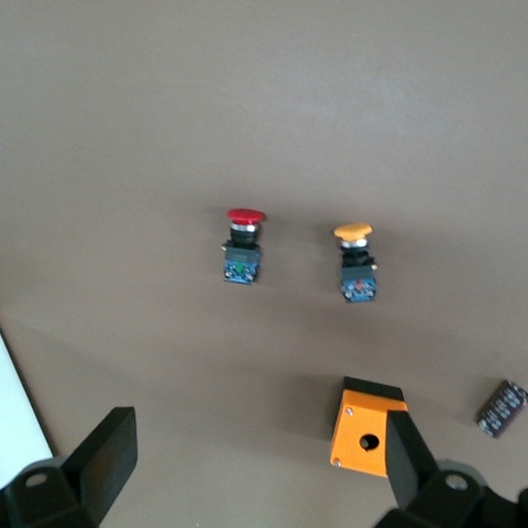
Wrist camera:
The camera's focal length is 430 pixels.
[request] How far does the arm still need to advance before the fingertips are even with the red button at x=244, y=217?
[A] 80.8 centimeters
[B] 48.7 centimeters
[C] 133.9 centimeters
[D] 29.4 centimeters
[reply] D
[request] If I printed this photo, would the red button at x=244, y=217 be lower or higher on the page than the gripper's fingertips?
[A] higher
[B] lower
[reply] A
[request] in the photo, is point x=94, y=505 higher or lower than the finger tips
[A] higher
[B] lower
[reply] B
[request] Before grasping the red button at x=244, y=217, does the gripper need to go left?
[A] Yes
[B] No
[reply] A
